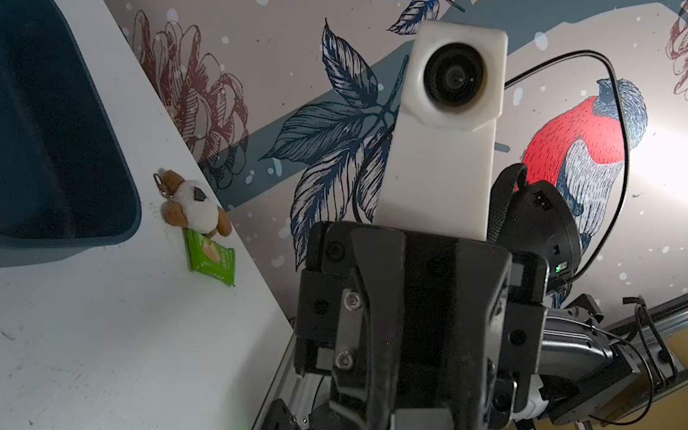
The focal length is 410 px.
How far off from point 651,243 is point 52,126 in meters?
0.84

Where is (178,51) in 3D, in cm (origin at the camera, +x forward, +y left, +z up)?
(68.4, 24.8, 23.1)

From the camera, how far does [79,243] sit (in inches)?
12.18

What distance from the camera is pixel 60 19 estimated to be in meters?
0.41

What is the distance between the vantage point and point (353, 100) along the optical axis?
0.65 metres

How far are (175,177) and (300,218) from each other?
0.716 feet

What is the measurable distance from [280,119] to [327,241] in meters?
0.55

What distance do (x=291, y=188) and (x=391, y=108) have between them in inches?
8.13

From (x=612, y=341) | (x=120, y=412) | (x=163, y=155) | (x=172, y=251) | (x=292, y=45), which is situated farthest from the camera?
(x=292, y=45)

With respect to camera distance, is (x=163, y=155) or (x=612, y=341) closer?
(x=612, y=341)

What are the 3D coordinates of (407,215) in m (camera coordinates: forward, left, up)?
(0.165, -0.027, 0.000)

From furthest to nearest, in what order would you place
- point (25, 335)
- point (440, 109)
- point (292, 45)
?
point (292, 45), point (25, 335), point (440, 109)

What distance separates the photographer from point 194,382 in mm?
443

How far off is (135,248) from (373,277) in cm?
40.2

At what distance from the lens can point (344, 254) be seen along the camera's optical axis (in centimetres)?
16.1

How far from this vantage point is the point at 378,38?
0.62 m

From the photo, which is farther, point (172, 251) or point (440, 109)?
point (172, 251)

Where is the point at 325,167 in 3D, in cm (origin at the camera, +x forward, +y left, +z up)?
(68.7, 2.5, 7.1)

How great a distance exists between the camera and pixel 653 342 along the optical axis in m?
0.58

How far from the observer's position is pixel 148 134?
0.58 m

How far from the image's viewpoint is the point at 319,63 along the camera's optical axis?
649mm

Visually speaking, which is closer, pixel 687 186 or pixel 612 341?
pixel 612 341

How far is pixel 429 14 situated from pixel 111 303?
52.6 cm
